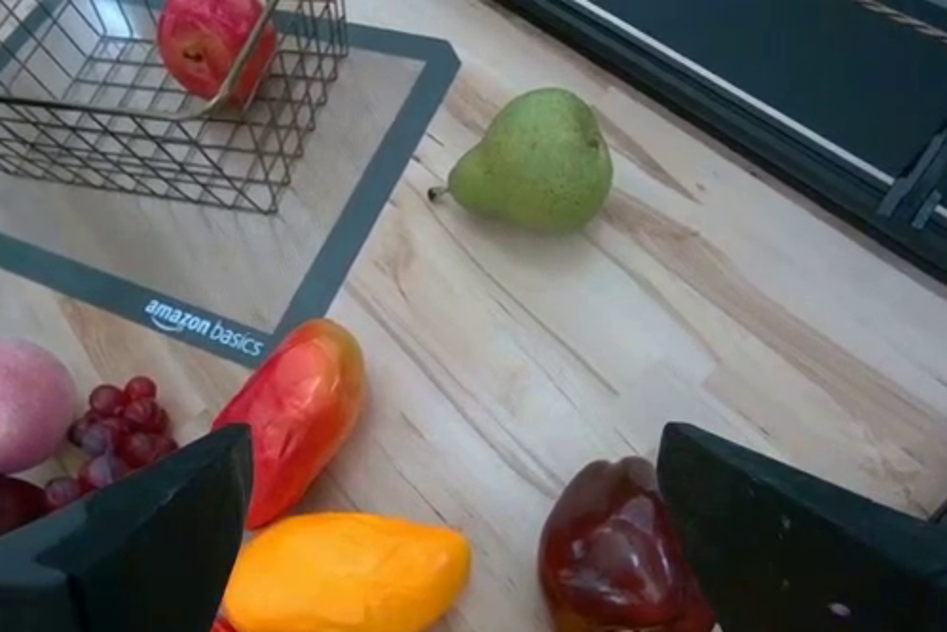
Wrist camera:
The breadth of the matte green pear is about 0.078 m.
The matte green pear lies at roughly 0.340 m from the camera.
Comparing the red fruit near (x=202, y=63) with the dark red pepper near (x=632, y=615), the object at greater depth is the red fruit.
